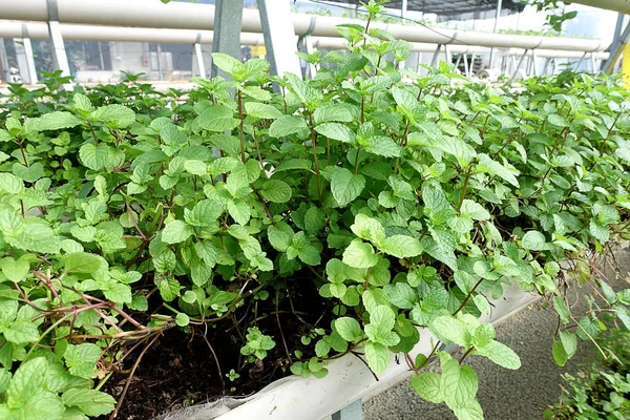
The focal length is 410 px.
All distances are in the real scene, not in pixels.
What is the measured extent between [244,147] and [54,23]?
4.81 ft

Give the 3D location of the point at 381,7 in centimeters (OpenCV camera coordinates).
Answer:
(13, -38, 79)

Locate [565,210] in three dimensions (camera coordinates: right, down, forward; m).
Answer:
(0.52, 0.00, 0.86)

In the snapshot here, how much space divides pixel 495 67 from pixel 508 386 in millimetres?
5136

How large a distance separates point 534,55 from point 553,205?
4.36 m

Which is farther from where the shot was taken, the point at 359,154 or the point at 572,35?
the point at 572,35

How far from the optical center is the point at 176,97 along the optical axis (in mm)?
1407

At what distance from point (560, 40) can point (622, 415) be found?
4520 millimetres

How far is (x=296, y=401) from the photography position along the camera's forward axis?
1.75 feet

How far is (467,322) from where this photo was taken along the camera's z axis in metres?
0.51

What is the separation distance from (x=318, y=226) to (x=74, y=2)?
1552mm

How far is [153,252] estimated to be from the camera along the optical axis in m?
0.52

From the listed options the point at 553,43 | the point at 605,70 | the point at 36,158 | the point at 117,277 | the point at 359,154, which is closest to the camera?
the point at 117,277

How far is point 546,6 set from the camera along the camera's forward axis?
1788 millimetres

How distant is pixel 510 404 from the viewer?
131 cm

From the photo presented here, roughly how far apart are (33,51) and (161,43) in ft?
2.59

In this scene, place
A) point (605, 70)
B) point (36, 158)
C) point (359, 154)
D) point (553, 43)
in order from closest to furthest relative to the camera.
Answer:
point (359, 154) → point (36, 158) → point (605, 70) → point (553, 43)

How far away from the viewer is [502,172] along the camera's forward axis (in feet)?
2.10

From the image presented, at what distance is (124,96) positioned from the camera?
54.7 inches

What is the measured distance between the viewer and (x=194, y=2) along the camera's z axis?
2.02m

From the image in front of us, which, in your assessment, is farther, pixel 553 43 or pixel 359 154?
pixel 553 43

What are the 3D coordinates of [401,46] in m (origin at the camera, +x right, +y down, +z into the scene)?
(0.16, -0.30, 0.75)

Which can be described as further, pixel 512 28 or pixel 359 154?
pixel 512 28
